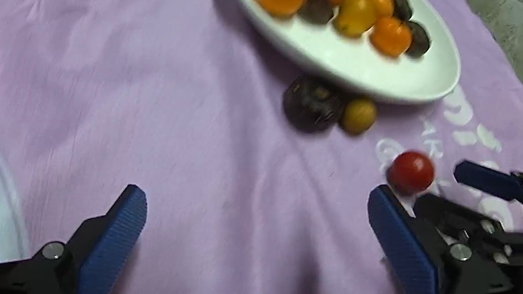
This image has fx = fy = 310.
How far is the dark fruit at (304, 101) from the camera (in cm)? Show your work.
Real span: about 3.8 cm
Edges: (287, 88), (334, 123)
Span in the image = sqrt((334 - 287)^2 + (123 - 88)^2) = 59 px
Depth = focal length * real span / span in the image = 310 * 3.8 / 59 = 20.0 cm
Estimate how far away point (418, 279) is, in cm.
6.8
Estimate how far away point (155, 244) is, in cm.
13.5
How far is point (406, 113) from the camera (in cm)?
24.6
